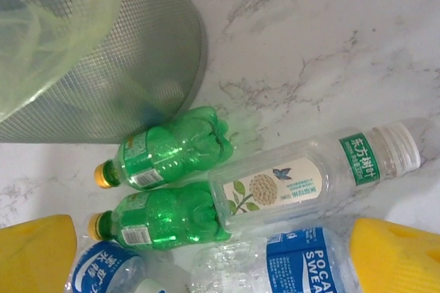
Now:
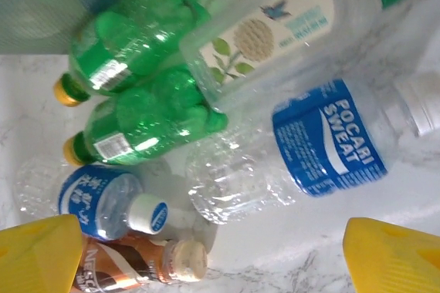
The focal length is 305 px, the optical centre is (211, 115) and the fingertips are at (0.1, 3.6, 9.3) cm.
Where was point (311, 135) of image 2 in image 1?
[294, 271]
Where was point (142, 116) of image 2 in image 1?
[167, 218]
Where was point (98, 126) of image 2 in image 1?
[128, 216]
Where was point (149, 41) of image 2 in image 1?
[184, 162]
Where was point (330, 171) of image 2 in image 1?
out of view
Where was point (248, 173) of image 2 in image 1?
[241, 287]
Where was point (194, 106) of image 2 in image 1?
[209, 220]
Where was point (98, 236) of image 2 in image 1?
out of view
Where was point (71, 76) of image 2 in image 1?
[113, 164]
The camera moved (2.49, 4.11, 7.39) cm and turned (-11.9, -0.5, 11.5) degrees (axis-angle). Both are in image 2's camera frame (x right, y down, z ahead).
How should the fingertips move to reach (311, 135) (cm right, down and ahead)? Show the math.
Match in image 1: (294, 271)
Lens distortion: small
Corrected for the turn = (294, 271) rotated by (11.9, 0.5, -11.5) degrees = (312, 181)
Shift in y = 181 - 135 = 46 px
Pixels from centre = 181 - 115 = 66 px
Depth = (focal length × move down - pixels from centre × move ahead) / shift = (305 × 4.11 - 66 × 7.39) / 46 = (1253.55 - 487.74) / 46 = 765.81 / 46 = 16.6 cm
Right of the camera = (x - centre x) × depth / focal length = (311 - 211) × 16.6 / 305 = 5.4 cm
Down from the camera = (y - centre y) × depth / focal length = (135 - 115) × 16.6 / 305 = 1.1 cm
From the fingertips = (right, down, depth) - fingertips = (5.4, 1.1, 16.6) - (0.1, 3.6, 9.3) = (5.3, -2.5, 7.3) cm
Between the fingers? no
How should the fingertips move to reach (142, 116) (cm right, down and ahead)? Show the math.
Match in image 1: (167, 218)
Lens distortion: small
Corrected for the turn = (167, 218) rotated by (11.9, 0.5, -11.5) degrees = (186, 157)
Shift in x = 186 - 142 = 44 px
Pixels from centre = 186 - 211 = -25 px
Depth = (focal length × move right - pixels from centre × move ahead) / shift = (305 × 2.49 - (-25) × 7.39) / 44 = (759.45 - (-184.75)) / 44 = 944.2 / 44 = 21.5 cm
Right of the camera = (x - centre x) × depth / focal length = (142 - 211) × 21.5 / 305 = -4.9 cm
Down from the camera = (y - centre y) × depth / focal length = (116 - 115) × 21.5 / 305 = 0.1 cm
From the fingertips = (right, down, depth) - fingertips = (-4.9, 0.1, 21.5) - (0.1, 3.6, 9.3) = (-5.0, -3.5, 12.2) cm
Between the fingers? no
